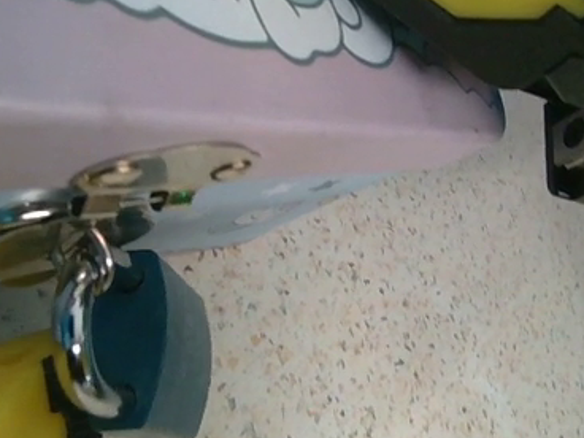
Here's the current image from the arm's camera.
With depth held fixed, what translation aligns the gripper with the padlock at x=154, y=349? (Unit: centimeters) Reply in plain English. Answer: 2.7 centimeters left and 0.8 centimeters up, then it's aligned.
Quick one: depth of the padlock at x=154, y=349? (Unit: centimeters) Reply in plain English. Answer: 8.4 centimeters.
